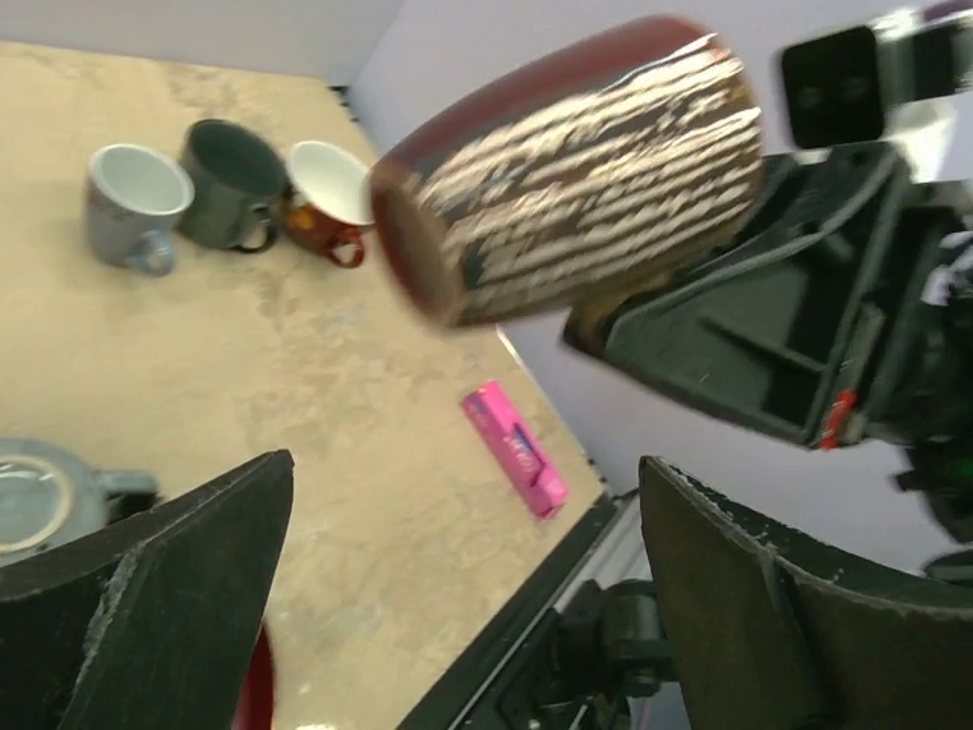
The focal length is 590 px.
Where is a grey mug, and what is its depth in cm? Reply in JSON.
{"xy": [137, 190], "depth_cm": 47.8}
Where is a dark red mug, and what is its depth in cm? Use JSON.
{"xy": [599, 168], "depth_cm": 12.7}
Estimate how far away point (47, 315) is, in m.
0.448
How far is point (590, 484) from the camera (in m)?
0.785
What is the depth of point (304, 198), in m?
0.583
